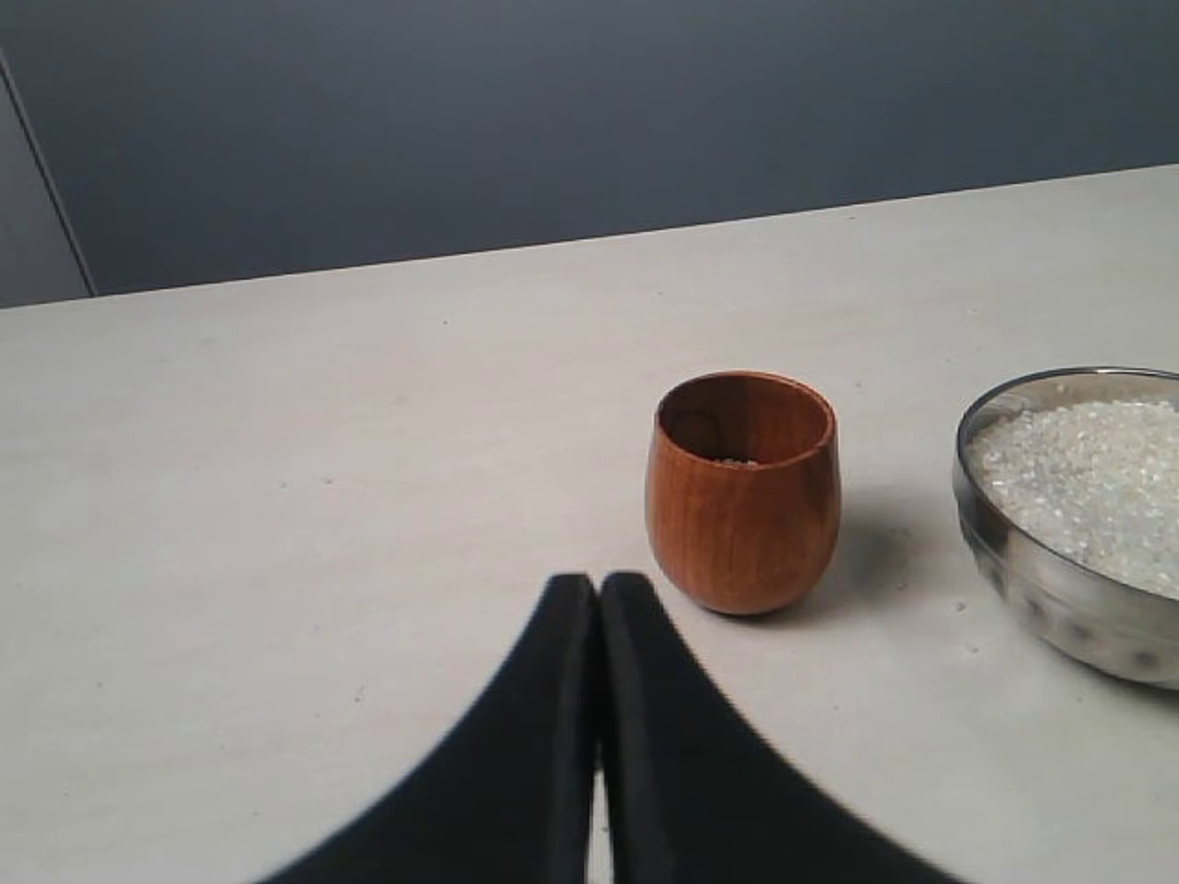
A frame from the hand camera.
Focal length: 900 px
> Not the length, the width: how wide is the cup? (Unit: mm) No need to be exact.
70 mm
> How far is the bowl at 1111,625 located from the cup at 730,542? (Unit: mm) No need to be exact.
120 mm
> What's the distance from my viewpoint to the bowl at 1111,625? (Unit: mm) No need to be exact.
284 mm
